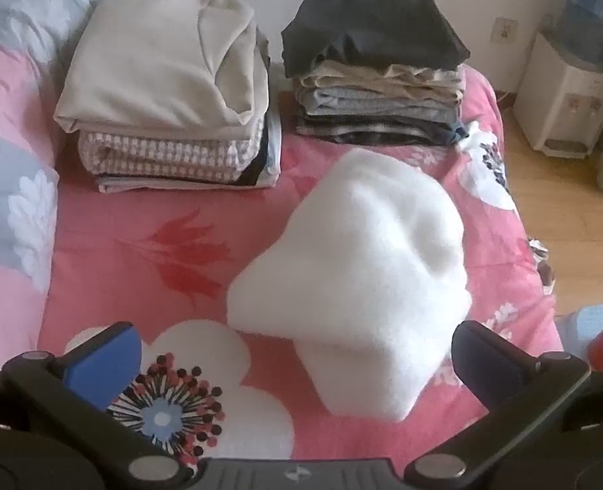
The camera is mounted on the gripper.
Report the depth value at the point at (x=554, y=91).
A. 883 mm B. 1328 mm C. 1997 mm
B
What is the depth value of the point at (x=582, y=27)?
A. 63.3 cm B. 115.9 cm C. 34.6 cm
B
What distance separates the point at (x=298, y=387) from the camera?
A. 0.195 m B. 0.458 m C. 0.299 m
B
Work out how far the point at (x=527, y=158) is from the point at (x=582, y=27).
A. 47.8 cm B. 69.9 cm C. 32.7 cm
A
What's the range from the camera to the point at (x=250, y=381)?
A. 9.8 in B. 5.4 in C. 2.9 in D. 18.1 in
D
